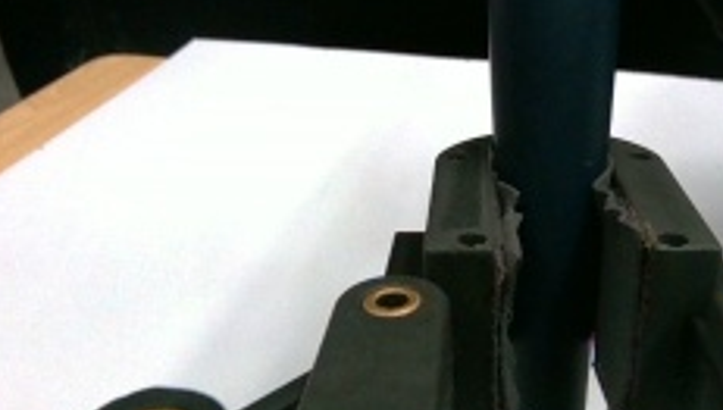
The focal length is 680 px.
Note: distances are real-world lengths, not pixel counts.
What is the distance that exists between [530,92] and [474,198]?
17mm

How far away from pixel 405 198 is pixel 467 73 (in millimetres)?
185

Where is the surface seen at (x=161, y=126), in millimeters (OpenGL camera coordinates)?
(-137, 55, -503)

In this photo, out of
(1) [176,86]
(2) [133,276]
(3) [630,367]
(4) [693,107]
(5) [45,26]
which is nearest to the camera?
(3) [630,367]

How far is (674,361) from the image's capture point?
73mm

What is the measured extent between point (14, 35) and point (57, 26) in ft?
0.31

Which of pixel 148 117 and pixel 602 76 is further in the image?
pixel 148 117

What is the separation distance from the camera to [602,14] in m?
0.09

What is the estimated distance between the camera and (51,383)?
0.31 m

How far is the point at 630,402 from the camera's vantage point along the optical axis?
76 millimetres

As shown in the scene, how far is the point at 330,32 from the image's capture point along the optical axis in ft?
3.61

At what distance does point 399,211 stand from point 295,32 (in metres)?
0.80

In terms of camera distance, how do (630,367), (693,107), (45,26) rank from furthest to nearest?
1. (45,26)
2. (693,107)
3. (630,367)

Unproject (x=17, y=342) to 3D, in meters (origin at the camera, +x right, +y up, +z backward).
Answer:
(-0.151, -0.061, -0.336)

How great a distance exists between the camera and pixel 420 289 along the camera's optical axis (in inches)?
2.85

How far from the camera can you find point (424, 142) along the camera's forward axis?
0.46 m

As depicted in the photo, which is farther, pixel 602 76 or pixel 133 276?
pixel 133 276

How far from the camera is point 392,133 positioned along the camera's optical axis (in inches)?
18.69

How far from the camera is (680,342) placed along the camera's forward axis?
0.07 meters

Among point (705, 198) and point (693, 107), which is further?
point (693, 107)

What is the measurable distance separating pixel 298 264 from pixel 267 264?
1.6 centimetres

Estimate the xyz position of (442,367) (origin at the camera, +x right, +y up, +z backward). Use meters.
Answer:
(0.008, -0.015, -0.062)

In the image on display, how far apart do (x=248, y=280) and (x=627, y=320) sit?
0.972ft
